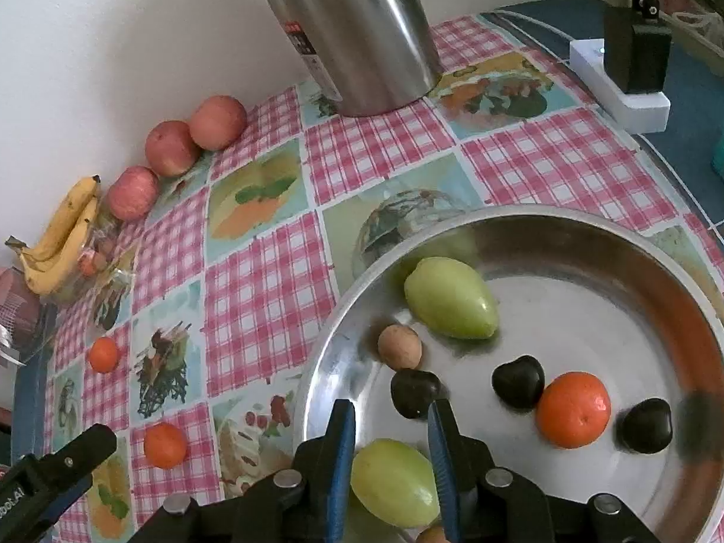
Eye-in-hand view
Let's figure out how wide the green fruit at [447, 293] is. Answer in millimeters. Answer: Something like 37 mm.
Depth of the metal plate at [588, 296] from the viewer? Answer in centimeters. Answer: Approximately 17.9 cm.
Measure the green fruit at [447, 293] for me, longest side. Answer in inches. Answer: It's 2.0 in long.
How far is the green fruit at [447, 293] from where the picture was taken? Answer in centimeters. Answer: That's 17.5 cm.
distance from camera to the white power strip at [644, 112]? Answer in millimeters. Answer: The camera is 187 mm from the white power strip at [644, 112].
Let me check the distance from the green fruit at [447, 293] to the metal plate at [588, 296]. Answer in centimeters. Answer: Just about 8.2 cm.
